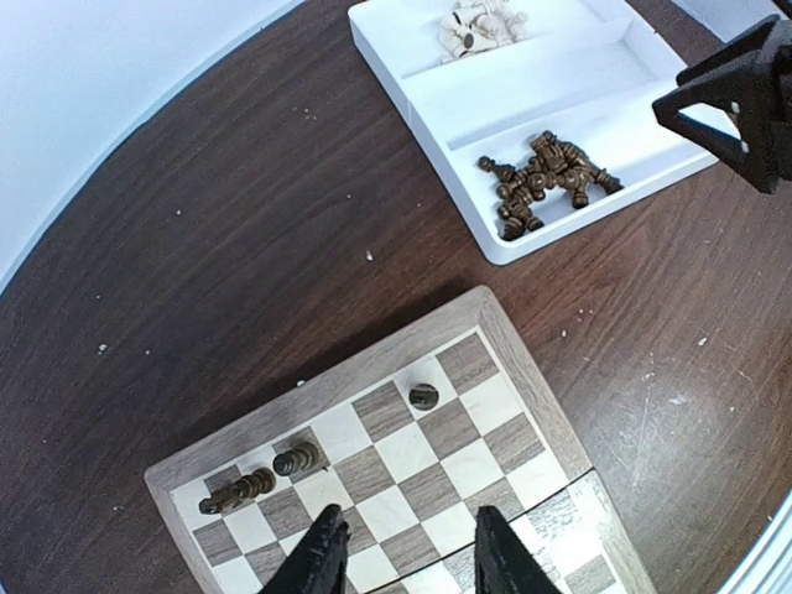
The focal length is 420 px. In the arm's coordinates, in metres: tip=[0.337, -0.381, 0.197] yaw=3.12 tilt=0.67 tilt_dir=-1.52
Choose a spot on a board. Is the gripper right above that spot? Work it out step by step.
Board: at (408, 473)
Going straight down, the gripper lands at: (426, 456)
Error right in the picture ~ -0.011 m
Error up in the picture ~ -0.011 m
Picture right, in the arm's axes = (cos(yaw), sin(yaw)) = (cos(3.12), sin(3.12)) = (-1.000, 0.022)
Picture up, in the arm's axes = (-sin(yaw), cos(yaw)) = (-0.022, -1.000)
Move = error right * picture right + error up * picture up = -0.011 * (-1.000, 0.022) + (-0.011) * (-0.022, -1.000) = (0.011, 0.011) m
New position = tip + move = (0.337, -0.381) + (0.011, 0.011) = (0.348, -0.370) m
Length of the move = sqrt(0.011**2 + 0.011**2) = 0.016 m
Lined up (within 0.02 m)? 0.016 < 0.02, so yes
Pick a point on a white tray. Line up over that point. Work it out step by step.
White tray: at (584, 79)
Going straight down, the gripper lands at: (426, 456)
Error right in the picture ~ 0.151 m
Error up in the picture ~ 0.315 m
Picture right, in the arm's axes = (cos(yaw), sin(yaw)) = (cos(3.12), sin(3.12)) = (-1.000, 0.022)
Picture up, in the arm's axes = (-sin(yaw), cos(yaw)) = (-0.022, -1.000)
Move = error right * picture right + error up * picture up = 0.151 * (-1.000, 0.022) + 0.315 * (-0.022, -1.000) = (-0.158, -0.312) m
New position = tip + move = (0.337, -0.381) + (-0.158, -0.312) = (0.179, -0.693) m
Length of the move = sqrt((-0.158)**2 + (-0.312)**2) = 0.350 m
Lined up to begin with (within 0.02 m)? 0.350 >= 0.02, so no
